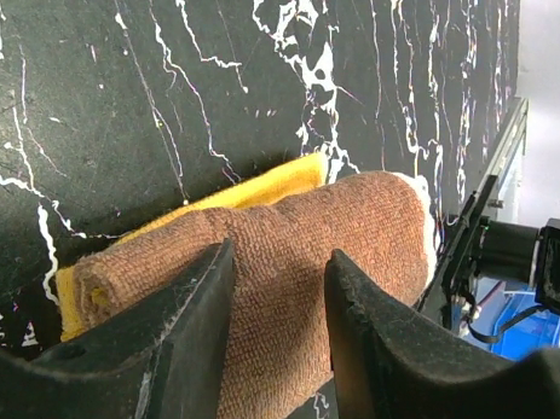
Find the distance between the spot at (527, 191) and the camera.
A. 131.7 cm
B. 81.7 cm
B. 81.7 cm
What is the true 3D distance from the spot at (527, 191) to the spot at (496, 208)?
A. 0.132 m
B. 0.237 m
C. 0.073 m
B. 0.237 m
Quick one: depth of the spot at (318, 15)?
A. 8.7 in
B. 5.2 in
A. 8.7 in
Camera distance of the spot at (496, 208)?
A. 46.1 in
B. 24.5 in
B. 24.5 in
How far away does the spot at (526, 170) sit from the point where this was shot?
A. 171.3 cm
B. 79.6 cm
B. 79.6 cm
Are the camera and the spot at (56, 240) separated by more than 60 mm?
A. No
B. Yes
B. Yes
